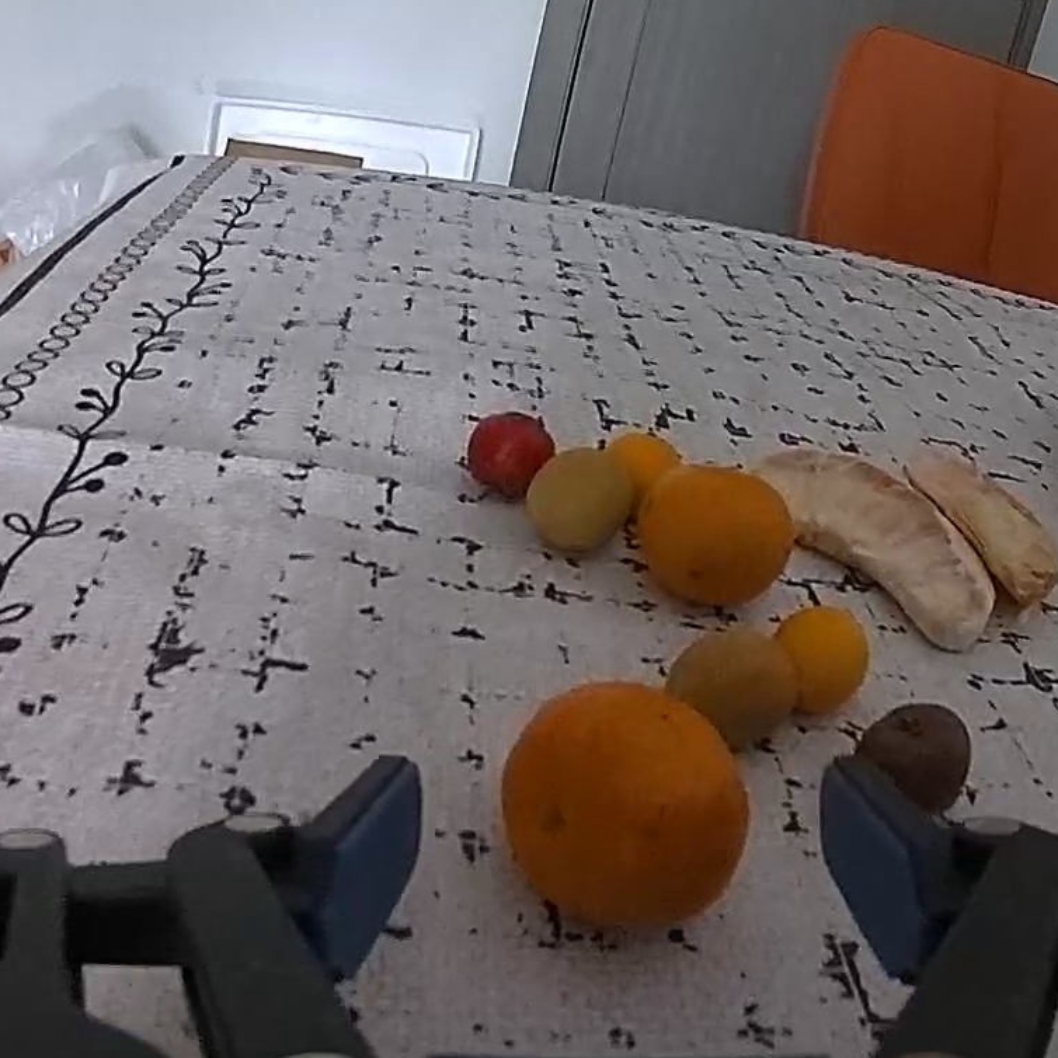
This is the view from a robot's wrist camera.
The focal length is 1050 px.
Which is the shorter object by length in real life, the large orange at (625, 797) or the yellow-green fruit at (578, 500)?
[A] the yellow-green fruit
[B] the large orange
A
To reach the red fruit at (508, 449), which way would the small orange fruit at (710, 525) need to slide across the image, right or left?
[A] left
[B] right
A
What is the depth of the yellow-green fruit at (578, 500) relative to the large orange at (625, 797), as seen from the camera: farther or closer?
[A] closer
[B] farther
B
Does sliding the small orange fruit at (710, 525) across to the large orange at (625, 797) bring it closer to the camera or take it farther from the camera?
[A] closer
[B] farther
A
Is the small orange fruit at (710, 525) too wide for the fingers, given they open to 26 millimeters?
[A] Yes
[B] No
A
